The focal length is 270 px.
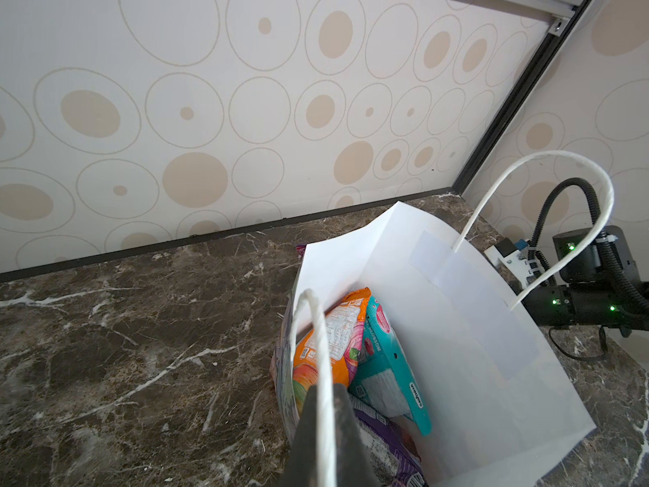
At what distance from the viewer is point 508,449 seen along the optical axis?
20.6cm

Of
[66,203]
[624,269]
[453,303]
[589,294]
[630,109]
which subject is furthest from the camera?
[630,109]

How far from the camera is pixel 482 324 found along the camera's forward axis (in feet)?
0.758

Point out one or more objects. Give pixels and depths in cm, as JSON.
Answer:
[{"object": "paper bag", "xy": [467, 337], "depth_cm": 24.4}]

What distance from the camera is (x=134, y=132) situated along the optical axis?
1.260 feet

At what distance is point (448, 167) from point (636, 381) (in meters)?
0.590

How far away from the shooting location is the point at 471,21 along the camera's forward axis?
502 mm

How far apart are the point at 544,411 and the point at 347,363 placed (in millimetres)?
163

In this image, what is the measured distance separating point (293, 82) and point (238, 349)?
399 mm

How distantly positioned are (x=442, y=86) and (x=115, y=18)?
0.566m

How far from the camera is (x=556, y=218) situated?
682 millimetres

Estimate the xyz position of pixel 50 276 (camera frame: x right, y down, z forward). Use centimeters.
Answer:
(-41.6, 4.6, 41.6)

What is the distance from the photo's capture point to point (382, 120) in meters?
0.576

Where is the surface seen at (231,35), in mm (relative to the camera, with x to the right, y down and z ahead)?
(-123, -257, 358)

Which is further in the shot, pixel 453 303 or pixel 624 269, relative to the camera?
pixel 624 269

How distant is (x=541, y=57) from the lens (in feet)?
2.067

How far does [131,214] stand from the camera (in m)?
0.462

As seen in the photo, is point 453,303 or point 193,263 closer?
point 453,303
